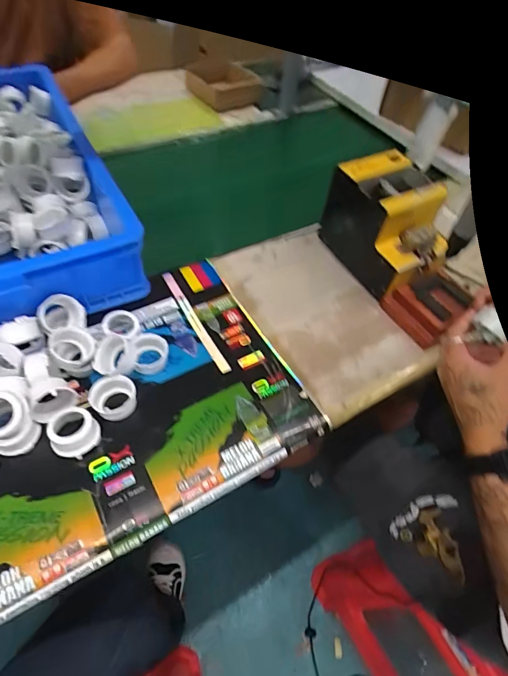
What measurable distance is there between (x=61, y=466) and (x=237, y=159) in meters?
0.903

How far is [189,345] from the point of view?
567mm

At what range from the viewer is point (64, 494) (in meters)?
0.434

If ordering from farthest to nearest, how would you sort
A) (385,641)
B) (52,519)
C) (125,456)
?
1. (385,641)
2. (125,456)
3. (52,519)

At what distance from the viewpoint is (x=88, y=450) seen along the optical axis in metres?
0.458

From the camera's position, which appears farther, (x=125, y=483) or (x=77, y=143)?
(x=77, y=143)

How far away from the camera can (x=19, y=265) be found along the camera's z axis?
18.56 inches

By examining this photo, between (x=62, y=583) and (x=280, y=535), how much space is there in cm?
82.2

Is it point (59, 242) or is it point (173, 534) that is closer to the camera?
point (59, 242)

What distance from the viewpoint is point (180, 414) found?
49.7 centimetres

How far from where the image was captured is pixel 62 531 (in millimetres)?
415

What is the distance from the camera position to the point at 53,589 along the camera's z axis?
1.263 ft

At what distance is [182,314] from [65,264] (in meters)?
0.177

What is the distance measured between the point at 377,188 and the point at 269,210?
81.7 cm

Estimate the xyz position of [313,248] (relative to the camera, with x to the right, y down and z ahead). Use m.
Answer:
(0.105, -0.157, 0.692)

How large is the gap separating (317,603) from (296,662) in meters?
0.131

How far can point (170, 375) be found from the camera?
1.783ft

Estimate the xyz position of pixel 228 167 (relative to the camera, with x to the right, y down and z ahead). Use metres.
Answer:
(-0.072, -0.477, 1.102)

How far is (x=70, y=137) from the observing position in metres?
0.650

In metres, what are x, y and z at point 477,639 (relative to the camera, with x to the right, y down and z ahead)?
(0.296, 0.401, 0.525)

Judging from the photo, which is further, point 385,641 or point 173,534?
point 173,534

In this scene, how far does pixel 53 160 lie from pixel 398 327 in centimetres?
60.1

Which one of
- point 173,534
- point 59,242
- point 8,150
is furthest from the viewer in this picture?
point 173,534
